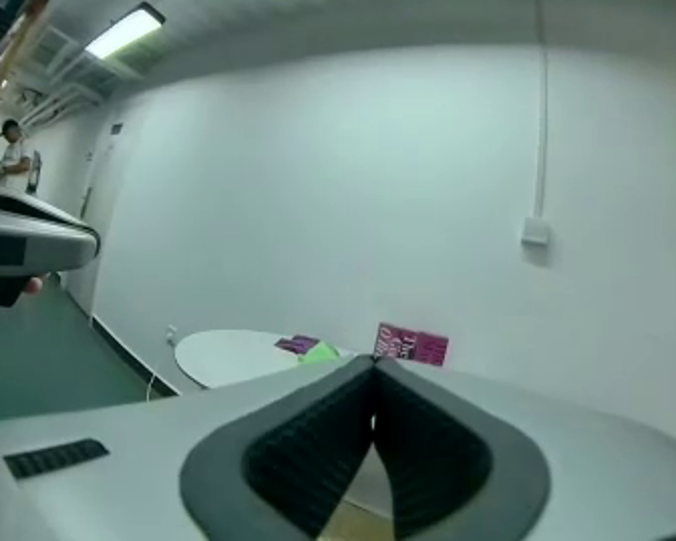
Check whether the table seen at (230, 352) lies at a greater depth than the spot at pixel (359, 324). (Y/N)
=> N.
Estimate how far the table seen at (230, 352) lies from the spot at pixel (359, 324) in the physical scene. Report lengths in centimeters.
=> About 51.8 centimeters.
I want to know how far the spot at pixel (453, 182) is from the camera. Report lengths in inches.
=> About 42.7 inches.
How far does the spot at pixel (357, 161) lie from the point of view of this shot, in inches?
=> About 50.6 inches.
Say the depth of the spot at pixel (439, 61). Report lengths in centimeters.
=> About 112.1 centimeters.
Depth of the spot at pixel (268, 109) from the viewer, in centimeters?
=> About 157.8 centimeters.
